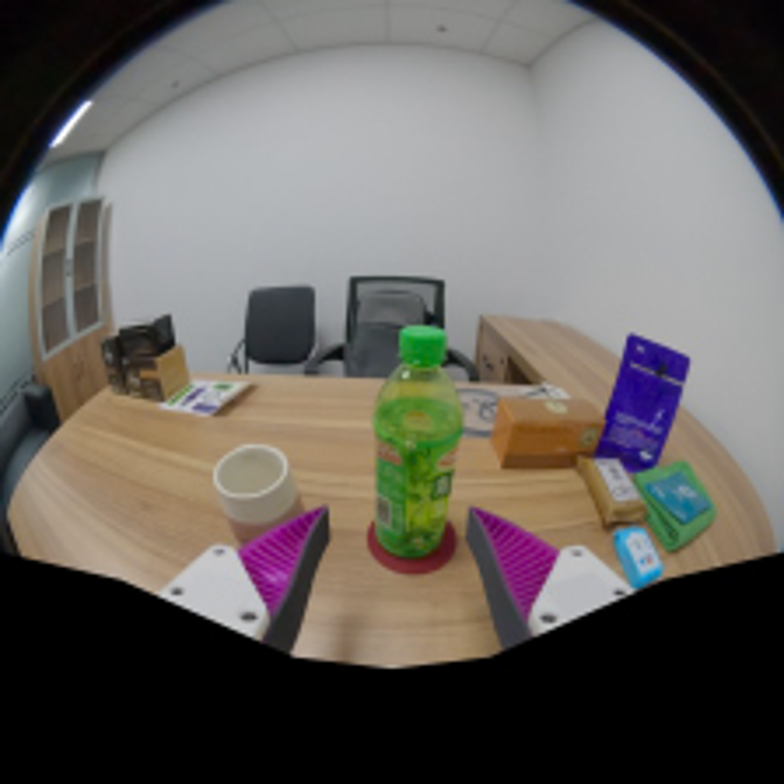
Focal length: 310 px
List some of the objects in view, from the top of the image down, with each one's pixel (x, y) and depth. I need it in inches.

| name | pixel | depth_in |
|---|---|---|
| black office chair | [379, 306] | 44.3 |
| black office chair | [281, 320] | 53.5 |
| brown cardboard box | [155, 379] | 18.6 |
| purple pouch | [645, 397] | 12.9 |
| paper booklet | [197, 397] | 20.5 |
| paper booklet | [481, 404] | 21.1 |
| green plastic bottle | [418, 414] | 7.4 |
| brown cardboard box | [526, 432] | 13.7 |
| white ceramic cup | [257, 488] | 11.6 |
| dark red coaster | [439, 558] | 10.0 |

